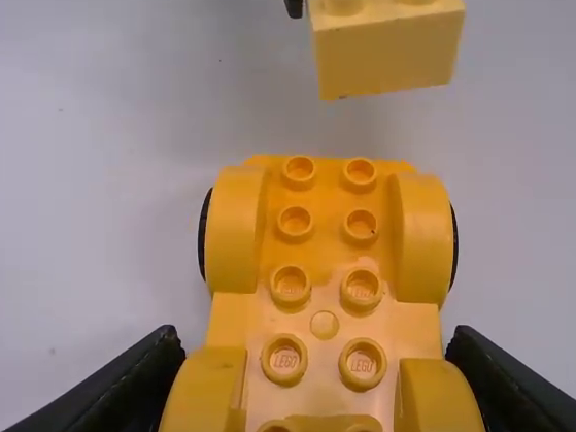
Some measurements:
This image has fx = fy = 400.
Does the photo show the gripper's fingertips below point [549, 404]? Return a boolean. False.
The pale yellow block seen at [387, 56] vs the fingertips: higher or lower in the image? The pale yellow block seen at [387, 56] is higher in the image.
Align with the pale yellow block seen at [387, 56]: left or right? I'd say right.
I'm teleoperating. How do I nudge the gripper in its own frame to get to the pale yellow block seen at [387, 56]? It's 1.6 cm to the right, 6.3 cm up and 2.3 cm forward in the gripper's frame.
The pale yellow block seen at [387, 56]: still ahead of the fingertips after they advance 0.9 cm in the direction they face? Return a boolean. True
